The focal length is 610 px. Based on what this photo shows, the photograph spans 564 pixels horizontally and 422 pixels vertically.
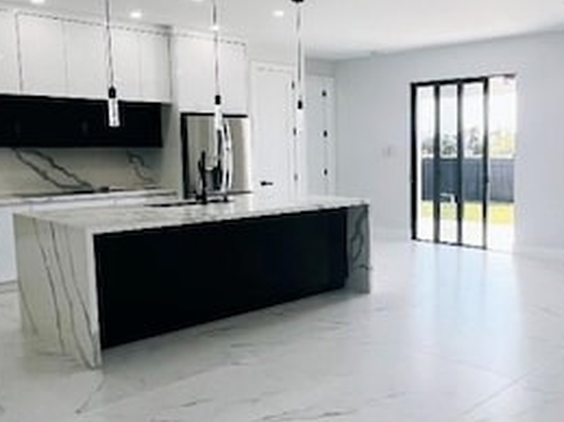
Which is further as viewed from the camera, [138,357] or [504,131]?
[504,131]

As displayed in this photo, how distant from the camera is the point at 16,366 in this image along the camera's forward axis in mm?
4387

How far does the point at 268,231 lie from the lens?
17.5ft

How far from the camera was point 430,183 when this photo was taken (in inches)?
338

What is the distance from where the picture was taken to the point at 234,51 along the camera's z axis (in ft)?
25.6

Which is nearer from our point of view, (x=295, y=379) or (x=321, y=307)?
(x=295, y=379)

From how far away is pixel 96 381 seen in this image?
3.96 meters

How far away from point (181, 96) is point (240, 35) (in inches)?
42.3

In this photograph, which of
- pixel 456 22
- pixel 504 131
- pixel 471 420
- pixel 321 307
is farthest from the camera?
pixel 504 131

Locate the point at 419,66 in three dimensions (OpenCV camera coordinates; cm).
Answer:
(199, -207, 843)

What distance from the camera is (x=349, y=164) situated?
9649 millimetres

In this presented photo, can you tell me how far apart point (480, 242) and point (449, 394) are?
16.8 ft

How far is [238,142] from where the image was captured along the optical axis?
7844mm

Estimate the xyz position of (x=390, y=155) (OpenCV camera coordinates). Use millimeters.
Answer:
(1689, -834, 8995)

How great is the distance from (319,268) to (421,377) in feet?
7.53

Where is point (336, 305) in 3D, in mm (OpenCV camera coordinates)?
(518, 831, 5342)

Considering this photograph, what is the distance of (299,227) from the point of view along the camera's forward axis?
5.56m

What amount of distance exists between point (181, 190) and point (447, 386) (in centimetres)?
474

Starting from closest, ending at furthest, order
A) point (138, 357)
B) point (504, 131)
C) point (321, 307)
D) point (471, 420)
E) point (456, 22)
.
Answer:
point (471, 420) → point (138, 357) → point (321, 307) → point (456, 22) → point (504, 131)

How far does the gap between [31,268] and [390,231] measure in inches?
218

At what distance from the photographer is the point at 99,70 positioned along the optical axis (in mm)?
7028

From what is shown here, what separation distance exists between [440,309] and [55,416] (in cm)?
289

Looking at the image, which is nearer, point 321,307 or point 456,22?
point 321,307
